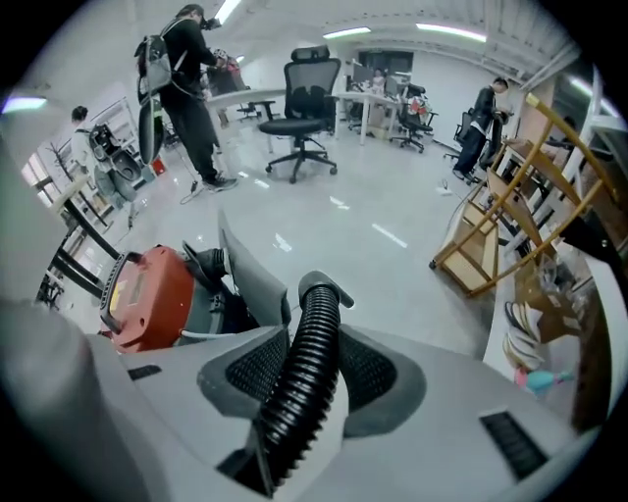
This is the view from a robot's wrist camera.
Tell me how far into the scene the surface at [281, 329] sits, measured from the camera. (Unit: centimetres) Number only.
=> 9.3
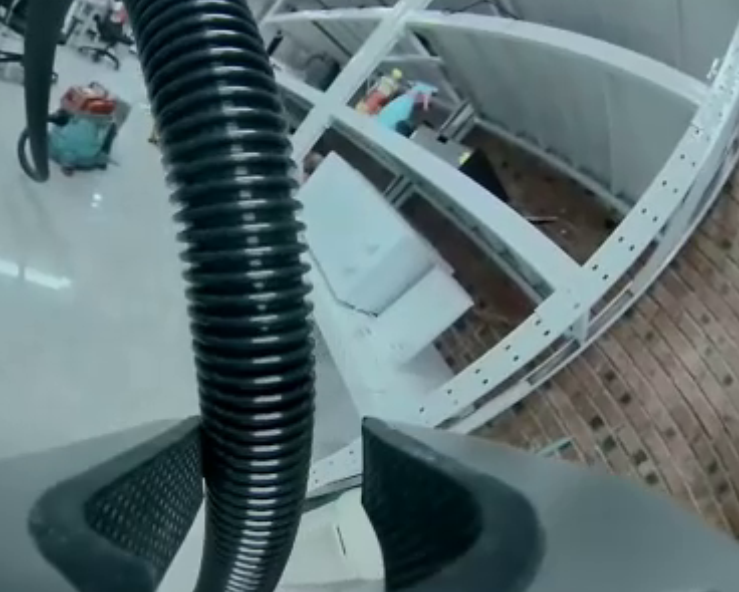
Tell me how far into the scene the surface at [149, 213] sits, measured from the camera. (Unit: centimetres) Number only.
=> 132.3
